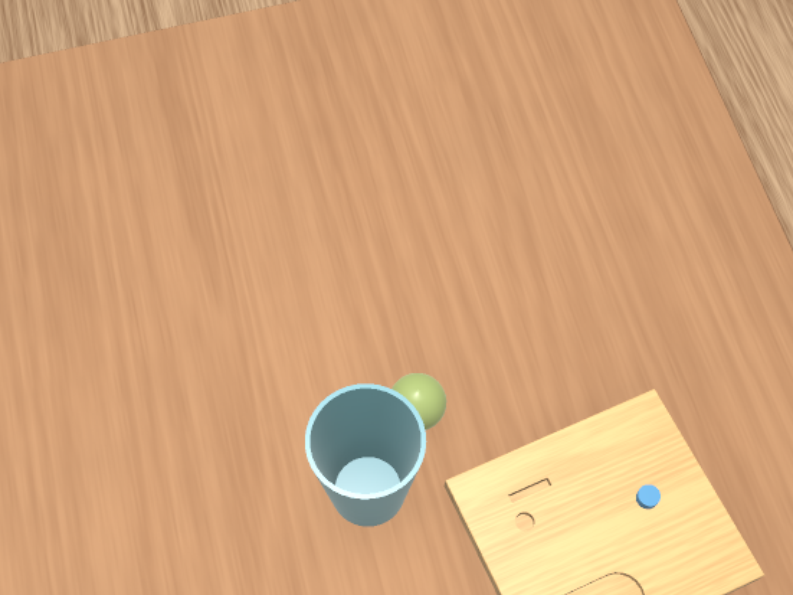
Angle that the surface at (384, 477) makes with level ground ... 0 degrees
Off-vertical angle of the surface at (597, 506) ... 90 degrees
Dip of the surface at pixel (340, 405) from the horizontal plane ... 84 degrees
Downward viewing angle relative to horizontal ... 64 degrees
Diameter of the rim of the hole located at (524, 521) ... 13mm
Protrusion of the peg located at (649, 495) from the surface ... 7mm
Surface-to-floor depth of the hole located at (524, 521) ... 6mm
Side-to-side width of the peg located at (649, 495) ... 15mm
